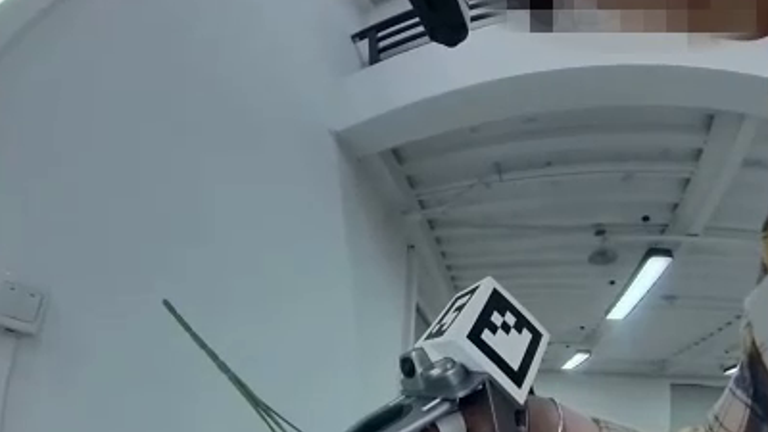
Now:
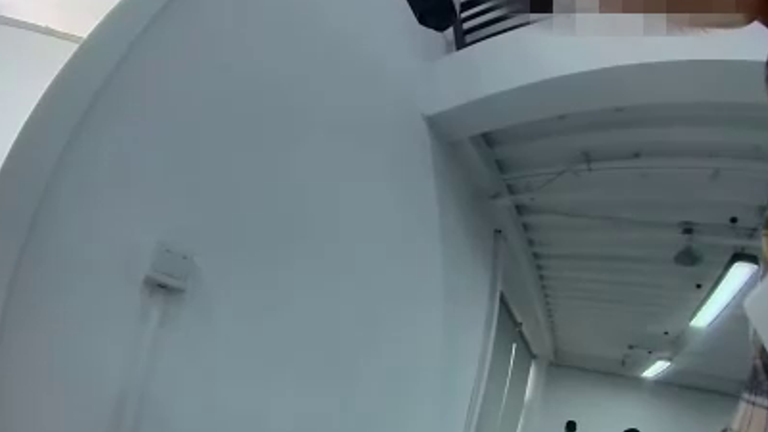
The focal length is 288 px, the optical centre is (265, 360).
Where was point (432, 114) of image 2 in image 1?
[341, 130]
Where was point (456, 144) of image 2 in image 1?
[365, 161]
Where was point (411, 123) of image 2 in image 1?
[318, 140]
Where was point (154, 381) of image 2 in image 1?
out of view
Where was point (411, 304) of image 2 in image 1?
[320, 326]
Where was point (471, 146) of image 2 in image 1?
[381, 163]
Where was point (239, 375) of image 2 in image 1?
[114, 425]
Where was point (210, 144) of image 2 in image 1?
[74, 162]
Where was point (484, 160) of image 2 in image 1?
[394, 176]
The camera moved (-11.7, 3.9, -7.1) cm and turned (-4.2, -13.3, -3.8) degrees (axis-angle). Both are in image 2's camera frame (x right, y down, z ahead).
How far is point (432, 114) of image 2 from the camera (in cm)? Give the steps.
In image 1: (341, 130)
Lens distortion: too large to triangulate
Depth by eye ~ 96.2 cm
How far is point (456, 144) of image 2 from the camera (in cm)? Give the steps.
In image 1: (365, 161)
Lens distortion: too large to triangulate
Depth by eye ~ 110.7 cm
